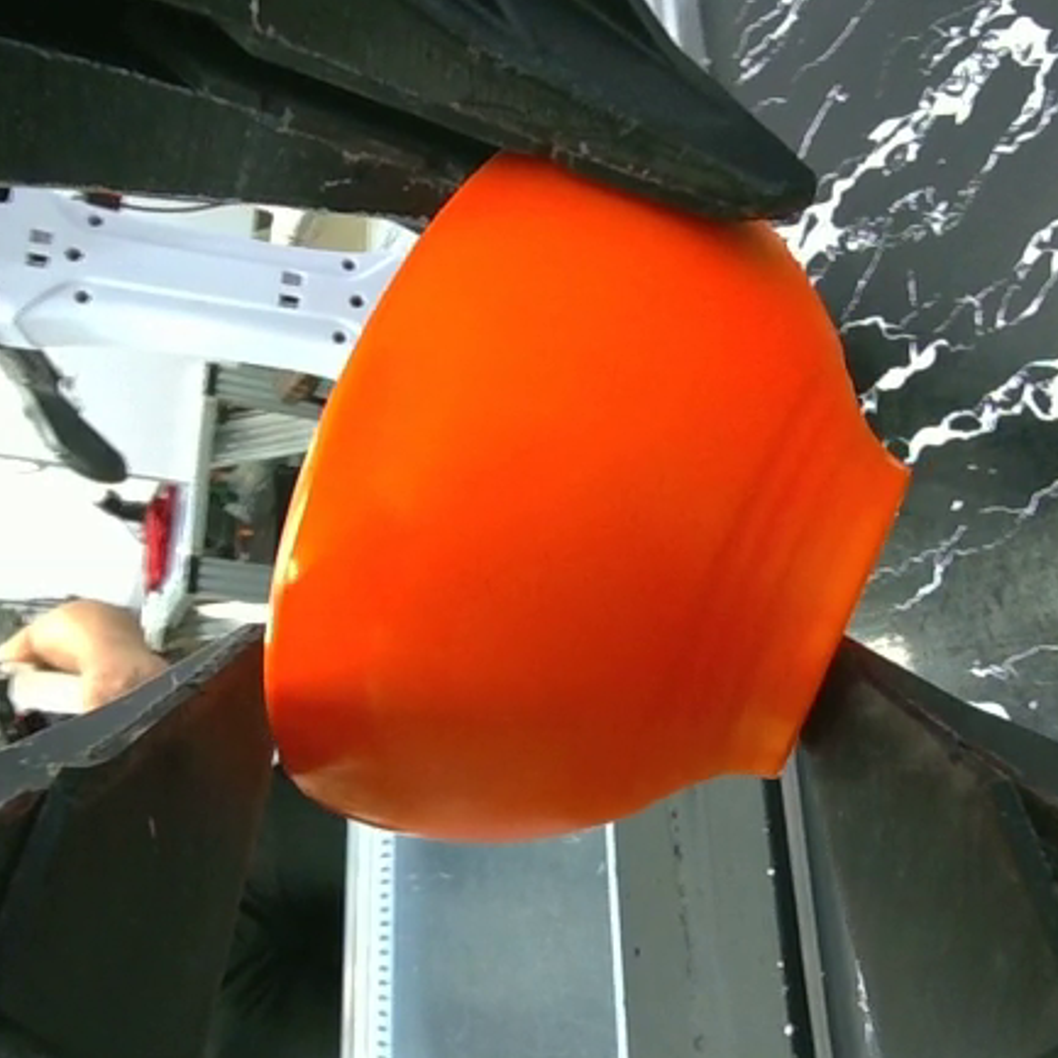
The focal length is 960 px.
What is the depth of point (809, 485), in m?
0.110
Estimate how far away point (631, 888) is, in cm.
49.6
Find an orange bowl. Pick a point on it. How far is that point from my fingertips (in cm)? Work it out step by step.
Where the fingertips would meet: at (530, 641), depth ≈ 14.9 cm
Orange bowl: at (599, 494), depth ≈ 10.1 cm
Ahead = object depth - fingertip depth = 10.1 - 14.9 = -4.8 cm
Right of the fingertips ≈ 0.8 cm
Down from the fingertips ≈ -2.2 cm
Distance = sqrt(ahead^2 + right^2 + down^2) = sqrt((-4.8)^2 + 0.8^2 + (-2.2)^2) = 5.3 cm
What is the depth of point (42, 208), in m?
0.413
